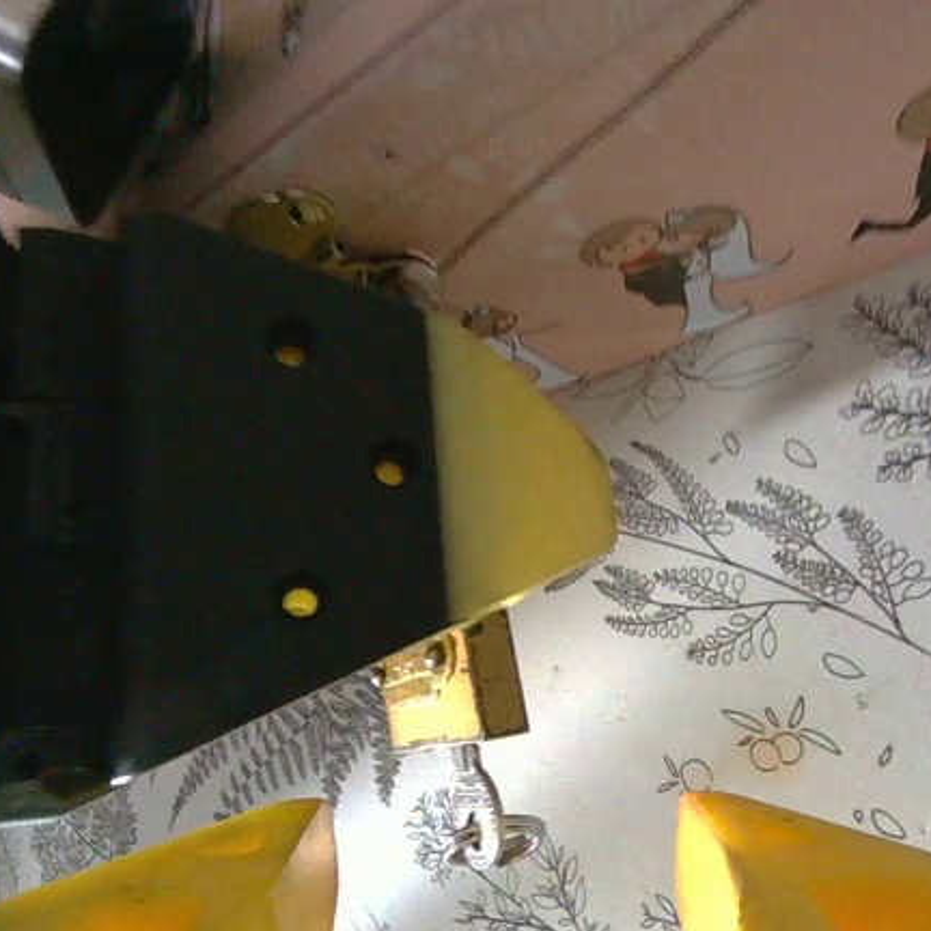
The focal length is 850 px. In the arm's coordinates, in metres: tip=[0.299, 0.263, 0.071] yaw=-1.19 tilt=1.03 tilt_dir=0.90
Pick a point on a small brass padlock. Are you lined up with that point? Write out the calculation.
Small brass padlock: pixel (460, 686)
Spot straight below the gripper: (736, 843)
Offset right in the picture ≈ -0.012 m
Offset up in the picture ≈ 0.020 m
Picture right, in the arm's axes = (cos(yaw), sin(yaw)) = (cos(-1.19), sin(-1.19)) = (0.372, -0.928)
Picture up, in the arm's axes = (-sin(yaw), cos(yaw)) = (0.928, 0.372)
Move = offset right * picture right + offset up * picture up = -0.012 * (0.372, -0.928) + 0.020 * (0.928, 0.372) = (0.014, 0.019) m
New position = tip + move = (0.299, 0.263) + (0.014, 0.019) = (0.313, 0.282) m
Length of the move = sqrt(0.014^2 + 0.019^2) = 0.024 m
Lined up (within 0.02 m)? 0.024 >= 0.02, so no
